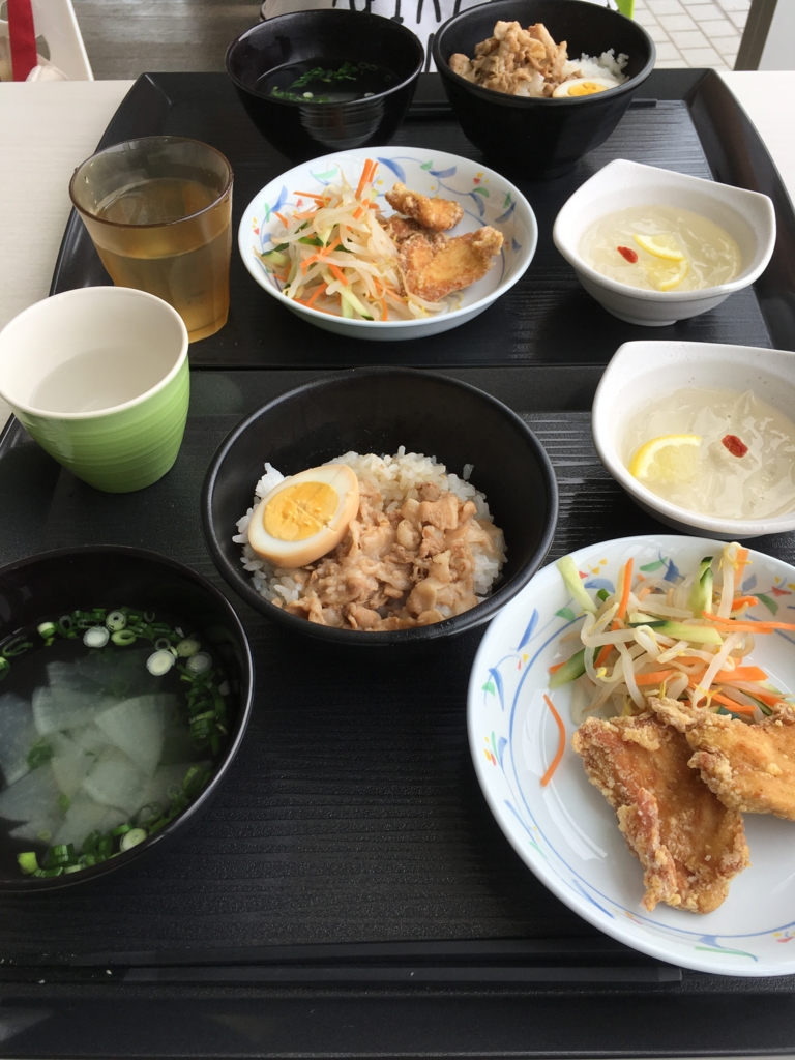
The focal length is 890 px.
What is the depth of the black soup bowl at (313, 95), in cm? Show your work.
Opposite edges: (225, 65), (422, 65)
Actual span ≈ 13.3 cm
Span in pixels = 422 - 225 = 197 px
Depth = focal length · actual span / span in pixels = 890 · 13.3 / 197 = 60.1 cm
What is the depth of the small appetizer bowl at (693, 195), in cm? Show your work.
Opposite edges: (553, 237), (776, 237)
Actual span ≈ 12.7 cm
Span in pixels = 776 - 553 = 223 px
Depth = focal length · actual span / span in pixels = 890 · 12.7 / 223 = 50.7 cm
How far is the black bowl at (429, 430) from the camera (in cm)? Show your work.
Opposite edges: (202, 506), (557, 506)
Actual span ≈ 15.0 cm
Span in pixels = 557 - 202 = 355 px
Depth = focal length · actual span / span in pixels = 890 · 15.0 / 355 = 37.6 cm
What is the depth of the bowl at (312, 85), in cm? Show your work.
Opposite edges: (226, 65), (422, 65)
Actual span ≈ 13.2 cm
Span in pixels = 422 - 226 = 196 px
Depth = focal length · actual span / span in pixels = 890 · 13.2 / 196 = 59.9 cm
